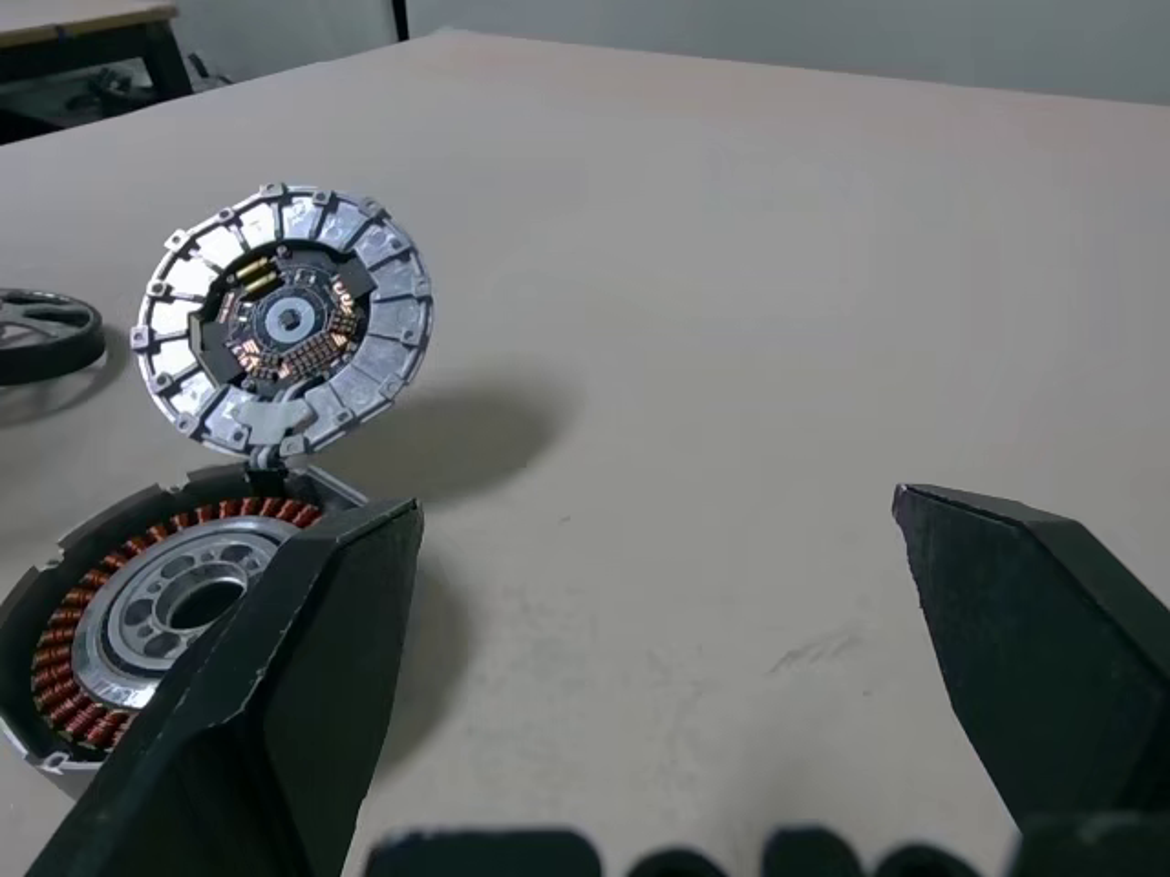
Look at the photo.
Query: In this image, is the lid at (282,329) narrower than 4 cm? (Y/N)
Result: N
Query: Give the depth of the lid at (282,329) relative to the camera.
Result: 214 mm
